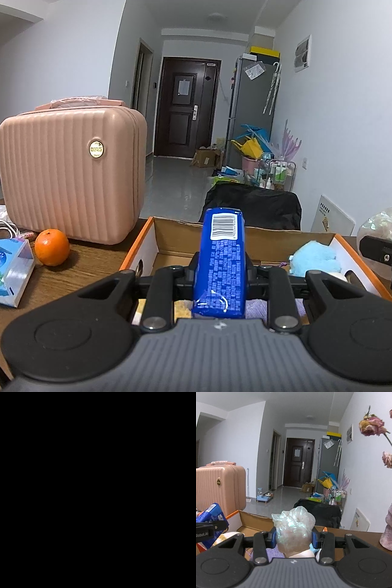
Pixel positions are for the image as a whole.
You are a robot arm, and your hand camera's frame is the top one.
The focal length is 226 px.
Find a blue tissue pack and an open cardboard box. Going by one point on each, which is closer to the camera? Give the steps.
Blue tissue pack: at (221, 262), depth ≈ 11.1 cm
Open cardboard box: at (174, 232), depth ≈ 35.9 cm
Comparison: 11.1 < 35.9
Answer: blue tissue pack
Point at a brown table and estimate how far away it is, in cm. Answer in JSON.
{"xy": [72, 272], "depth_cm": 28.5}
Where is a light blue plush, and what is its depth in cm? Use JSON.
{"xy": [314, 258], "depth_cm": 33.0}
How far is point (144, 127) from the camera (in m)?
0.384
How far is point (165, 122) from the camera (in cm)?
435.5
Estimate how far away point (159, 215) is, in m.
2.229
